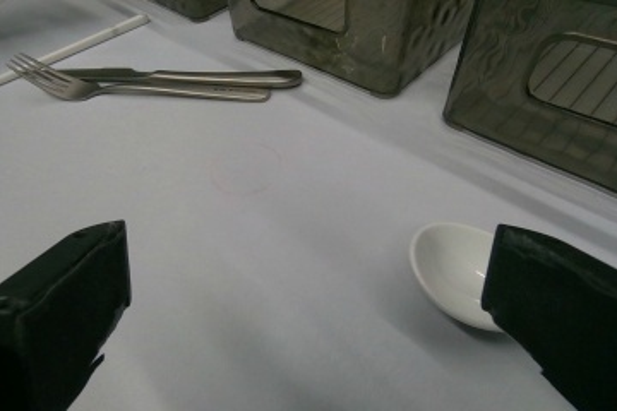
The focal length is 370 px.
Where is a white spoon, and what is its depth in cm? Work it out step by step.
Pixel: (449, 252)
Edge pixels: (449, 224), (458, 319)
Size in pixels = sqrt((458 - 449)^2 + (319 - 224)^2) = 95 px
Physical size ≈ 3.7 cm
Depth = focal length * physical size / size in pixels = 370 * 3.7 / 95 = 14.4 cm
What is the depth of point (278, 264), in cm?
16.5
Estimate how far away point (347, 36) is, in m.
0.219
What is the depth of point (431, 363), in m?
0.131
